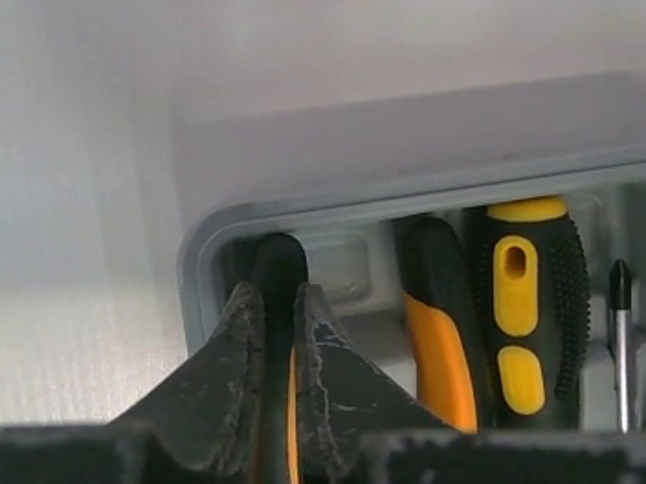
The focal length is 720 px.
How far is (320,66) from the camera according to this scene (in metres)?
0.168

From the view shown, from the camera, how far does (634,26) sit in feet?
0.577

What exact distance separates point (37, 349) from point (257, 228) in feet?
0.208

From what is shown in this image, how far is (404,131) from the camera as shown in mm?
174

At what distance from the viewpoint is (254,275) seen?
5.77 inches

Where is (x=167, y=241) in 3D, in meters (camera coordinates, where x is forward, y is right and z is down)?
(0.173, -0.038, 0.000)

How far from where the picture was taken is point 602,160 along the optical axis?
170 mm

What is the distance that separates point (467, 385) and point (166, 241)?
7.8 cm

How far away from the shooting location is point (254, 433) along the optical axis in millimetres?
76

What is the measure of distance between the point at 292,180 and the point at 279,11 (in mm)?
40

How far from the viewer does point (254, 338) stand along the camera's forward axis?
112mm

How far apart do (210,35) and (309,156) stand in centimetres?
3.7

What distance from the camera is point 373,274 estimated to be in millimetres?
174

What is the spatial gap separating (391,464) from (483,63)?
153 millimetres

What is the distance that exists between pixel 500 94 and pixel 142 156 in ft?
0.289

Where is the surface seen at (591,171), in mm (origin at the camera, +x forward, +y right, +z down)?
(165, 61, -16)

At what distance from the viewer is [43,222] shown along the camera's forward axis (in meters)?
0.168

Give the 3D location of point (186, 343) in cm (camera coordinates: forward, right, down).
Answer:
(18.0, -3.5, 2.6)
